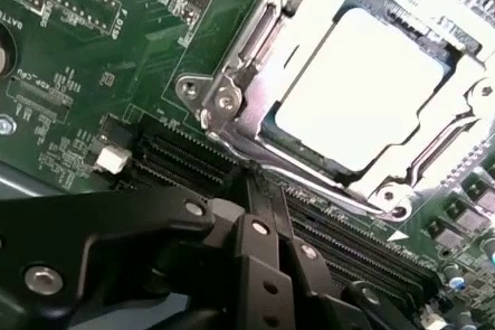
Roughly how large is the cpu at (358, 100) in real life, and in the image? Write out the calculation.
Real span ≈ 4.4 cm
Endpoints: (321, 154), (404, 36)
Span in the image = √((404 - 321)² + (154 - 36)²) = 144 px
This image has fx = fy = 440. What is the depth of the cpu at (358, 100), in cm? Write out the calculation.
Distance from the camera = focal length × real span / span in the image = 440 × 4.4 / 144 = 13.4 cm
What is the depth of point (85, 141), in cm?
16.6
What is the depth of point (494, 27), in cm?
13.5
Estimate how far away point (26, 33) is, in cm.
14.5
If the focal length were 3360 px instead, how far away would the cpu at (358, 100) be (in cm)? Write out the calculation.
Distance from the camera = focal length × real span / span in the image = 3360 × 4.4 / 144 = 102.7 cm
